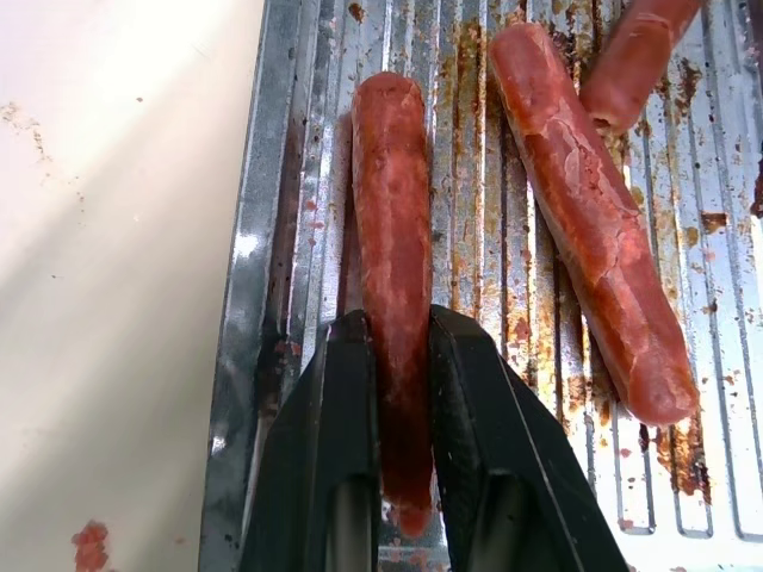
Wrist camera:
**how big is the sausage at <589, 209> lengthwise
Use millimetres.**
92

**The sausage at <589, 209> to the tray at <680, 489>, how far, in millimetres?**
65

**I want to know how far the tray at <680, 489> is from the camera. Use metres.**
0.102

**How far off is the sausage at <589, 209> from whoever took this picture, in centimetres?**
9.8

